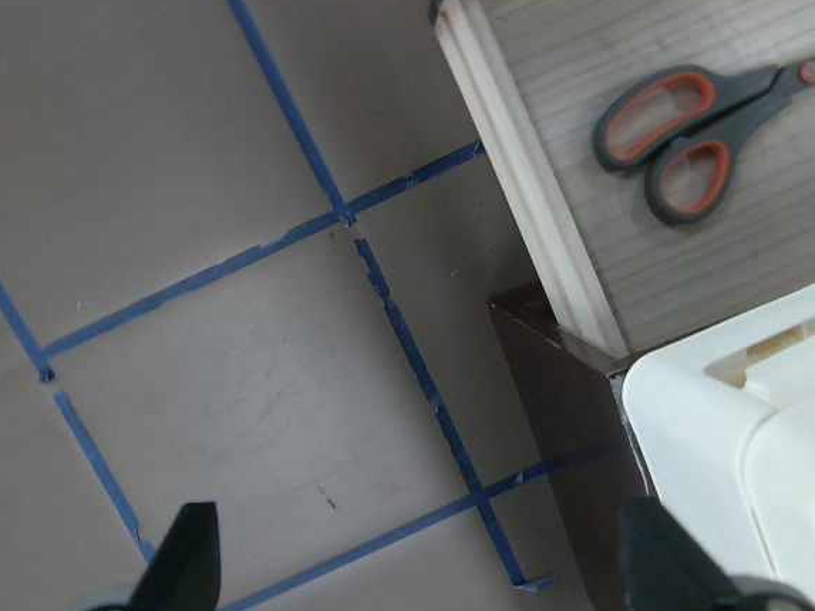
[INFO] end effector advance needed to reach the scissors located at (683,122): 0.197 m
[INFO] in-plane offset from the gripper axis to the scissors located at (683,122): 0.152 m right, 0.118 m up
